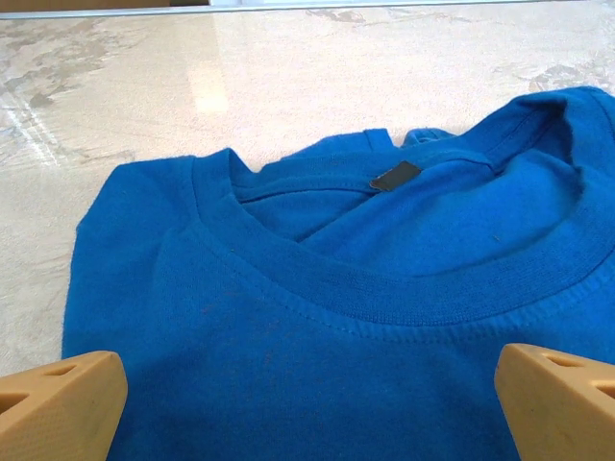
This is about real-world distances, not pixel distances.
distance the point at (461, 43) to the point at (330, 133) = 167 mm
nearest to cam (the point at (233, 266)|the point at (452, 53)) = the point at (233, 266)
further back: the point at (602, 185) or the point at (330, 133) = the point at (330, 133)
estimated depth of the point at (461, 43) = 315 mm
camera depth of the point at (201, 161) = 168 mm
